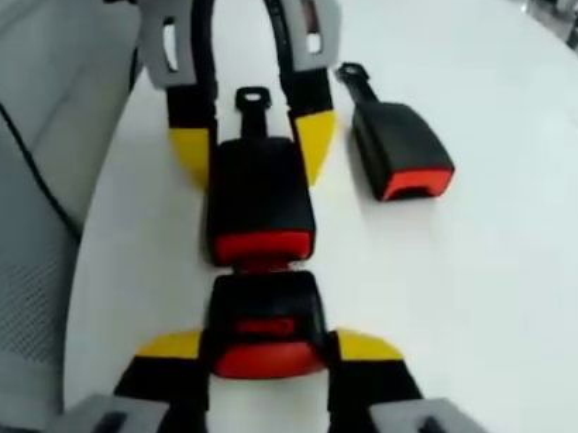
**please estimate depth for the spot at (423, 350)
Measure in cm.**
13.5

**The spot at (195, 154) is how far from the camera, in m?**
0.149

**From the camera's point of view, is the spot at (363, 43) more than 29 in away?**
No

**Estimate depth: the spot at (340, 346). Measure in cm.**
9.7

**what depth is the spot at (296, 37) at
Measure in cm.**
11.7

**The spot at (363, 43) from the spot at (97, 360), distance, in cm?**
38.1

